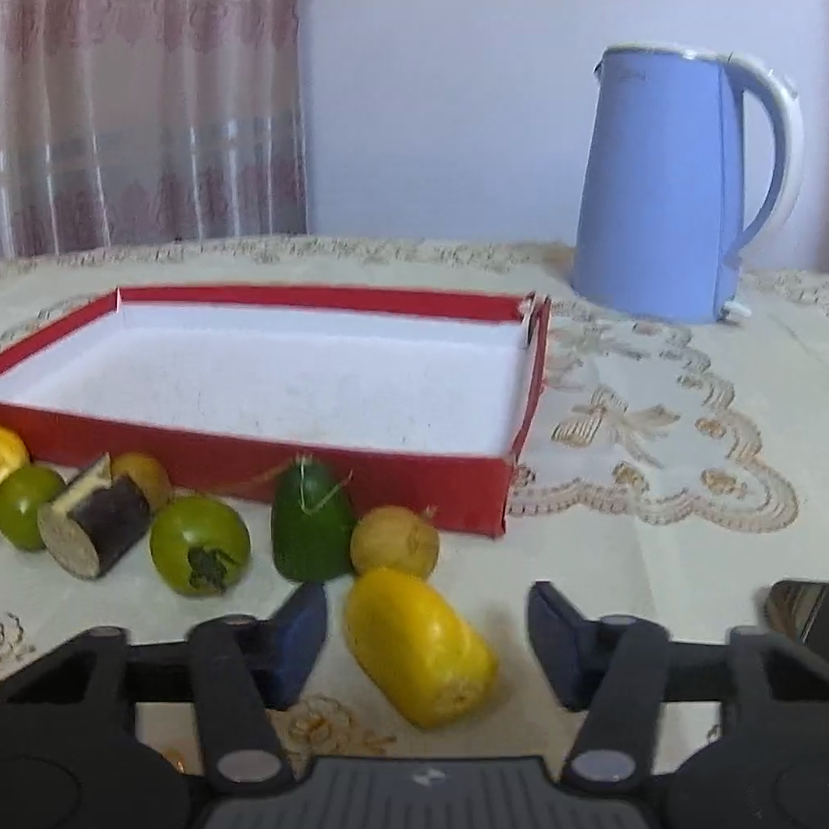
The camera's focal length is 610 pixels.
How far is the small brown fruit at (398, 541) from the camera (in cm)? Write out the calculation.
Real size ≈ 2.9 cm
Edge pixels: (350, 539), (439, 544)
Size in pixels = √((439 − 350)² + (544 − 539)²) = 89 px
Depth = focal length × real size ÷ size in pixels = 610 × 2.9 ÷ 89 = 19.9 cm
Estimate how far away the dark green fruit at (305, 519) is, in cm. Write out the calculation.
Real size ≈ 2.9 cm
Edge pixels: (270, 518), (356, 522)
Size in pixels = √((356 − 270)² + (522 − 518)²) = 86 px
Depth = focal length × real size ÷ size in pixels = 610 × 2.9 ÷ 86 = 20.6 cm
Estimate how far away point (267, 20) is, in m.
1.14
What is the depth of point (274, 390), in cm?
32.9
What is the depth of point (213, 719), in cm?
6.4
